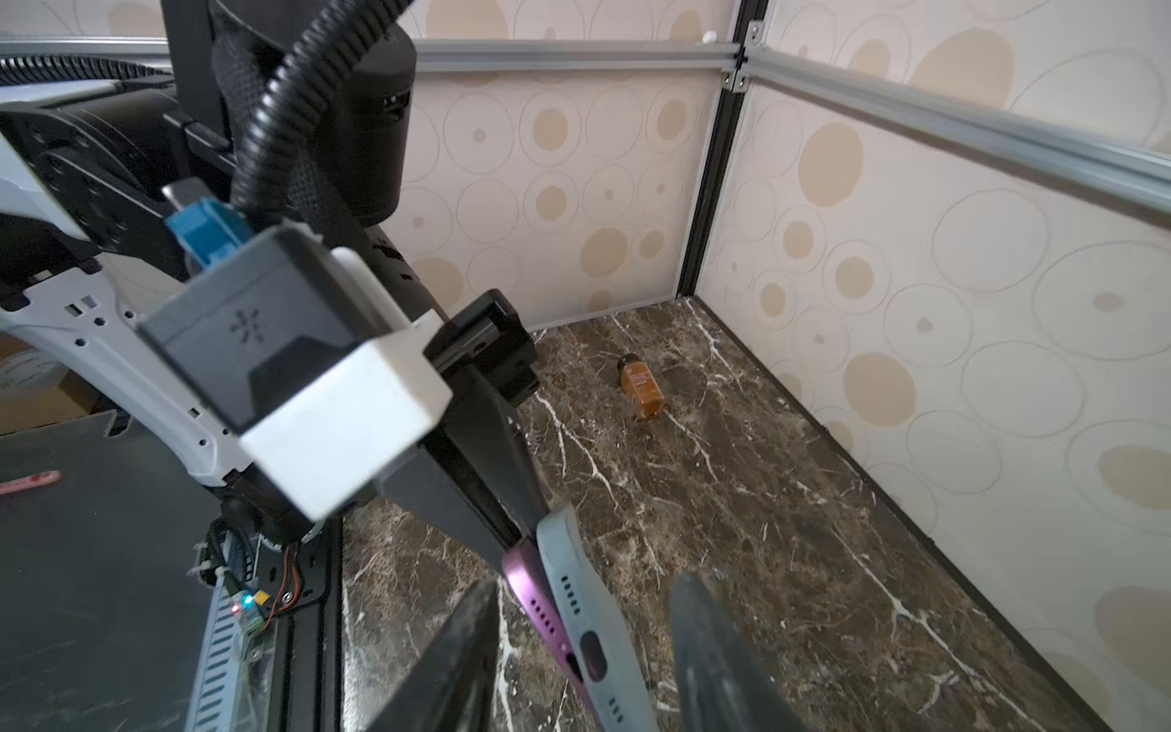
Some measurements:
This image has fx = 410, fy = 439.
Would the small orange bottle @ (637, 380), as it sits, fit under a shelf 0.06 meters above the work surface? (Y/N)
Y
